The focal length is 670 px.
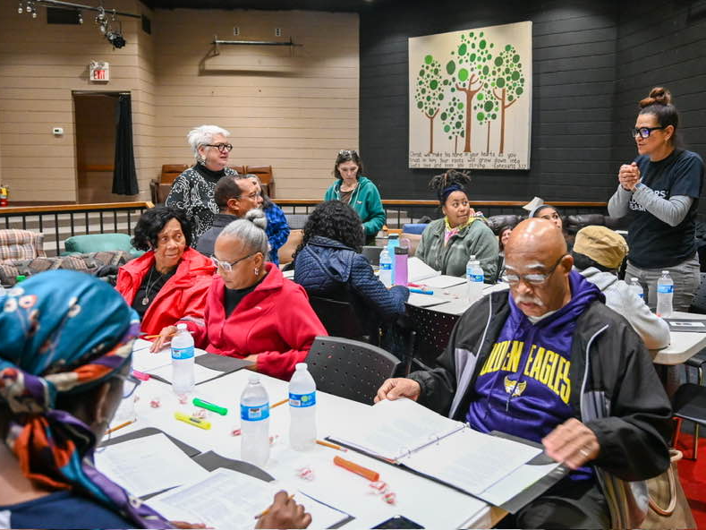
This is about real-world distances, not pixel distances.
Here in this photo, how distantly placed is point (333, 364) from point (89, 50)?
1097 centimetres

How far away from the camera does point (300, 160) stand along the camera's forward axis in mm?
12914

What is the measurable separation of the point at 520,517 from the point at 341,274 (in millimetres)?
1863

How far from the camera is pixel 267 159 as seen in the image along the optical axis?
42.2 ft

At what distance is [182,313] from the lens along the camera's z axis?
330 centimetres

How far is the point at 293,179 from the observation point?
13.0m

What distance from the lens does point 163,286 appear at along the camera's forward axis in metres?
3.48

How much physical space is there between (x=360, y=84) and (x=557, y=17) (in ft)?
12.6

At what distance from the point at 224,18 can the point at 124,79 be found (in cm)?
220

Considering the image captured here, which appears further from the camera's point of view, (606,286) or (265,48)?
(265,48)

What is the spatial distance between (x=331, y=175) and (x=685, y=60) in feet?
21.8

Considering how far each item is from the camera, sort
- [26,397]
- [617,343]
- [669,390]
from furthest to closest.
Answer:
1. [669,390]
2. [617,343]
3. [26,397]

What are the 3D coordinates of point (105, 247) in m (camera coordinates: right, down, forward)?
(-2.49, -0.18, 6.77)

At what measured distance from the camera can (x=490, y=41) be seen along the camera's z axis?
1062 centimetres

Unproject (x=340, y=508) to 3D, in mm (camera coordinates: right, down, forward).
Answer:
(-28, 550, 1512)

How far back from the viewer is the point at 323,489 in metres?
1.61

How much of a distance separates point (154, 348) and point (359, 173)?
135 inches

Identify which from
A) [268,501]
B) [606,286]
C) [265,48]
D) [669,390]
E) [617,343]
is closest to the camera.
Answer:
[268,501]

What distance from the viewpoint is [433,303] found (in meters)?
3.81

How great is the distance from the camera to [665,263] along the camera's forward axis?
12.1 feet

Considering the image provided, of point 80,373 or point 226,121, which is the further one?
point 226,121

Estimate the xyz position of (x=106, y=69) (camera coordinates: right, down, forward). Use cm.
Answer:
(-423, -335, 1155)

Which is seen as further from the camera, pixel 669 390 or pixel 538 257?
pixel 669 390
